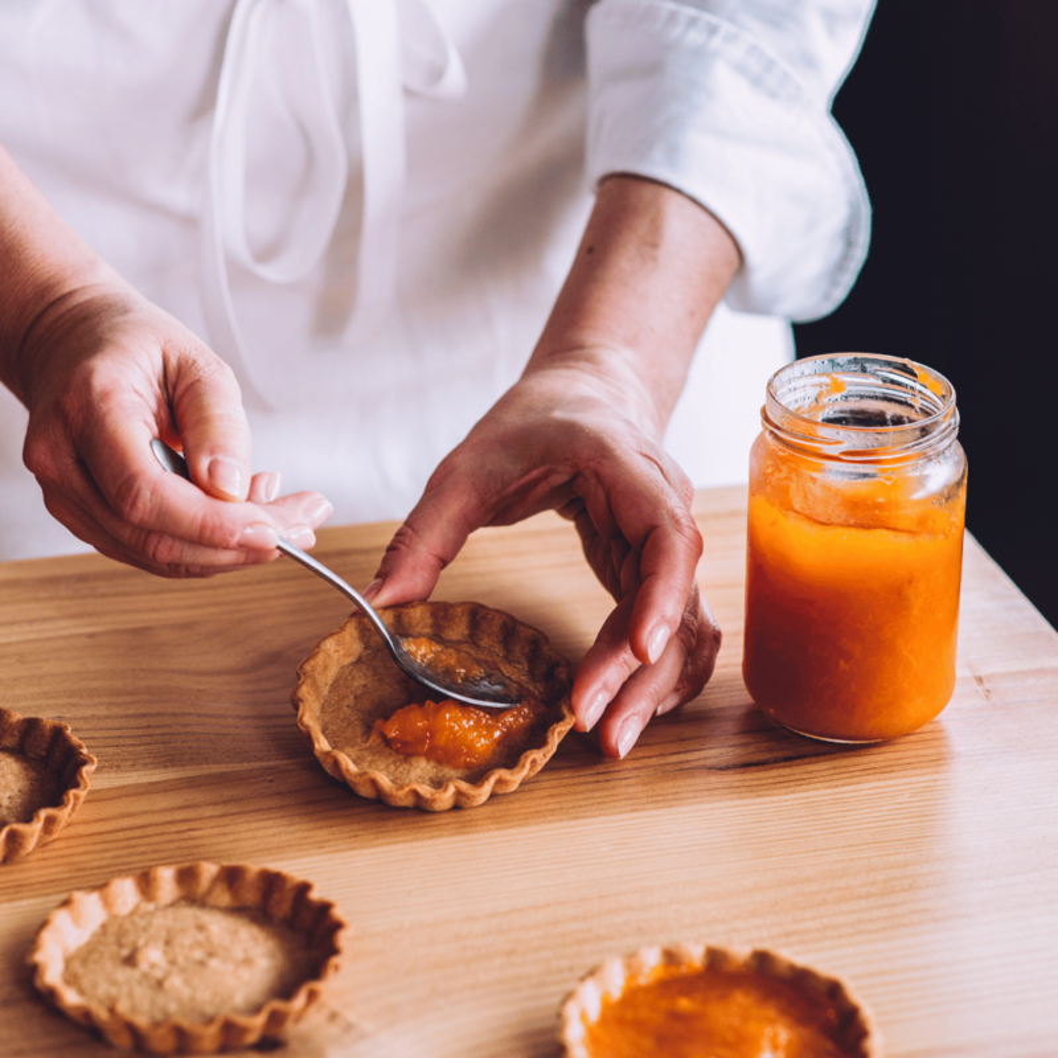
Please estimate the real-world length of the metal spoon, taking its longest visible dimension. (Unit: cm) Reply in plain English.
Judging from the image, the metal spoon is about 14.1 cm long.

longest dimension the jar of apricot jam at 853,546
(Unit: cm) Reply in plain English.
The overall length of the jar of apricot jam at 853,546 works out to 11.6 cm.

What's the range from the camera to the fluted tart shell at 385,689 in cm? Reply in plain English.
The depth of the fluted tart shell at 385,689 is 59.0 cm.

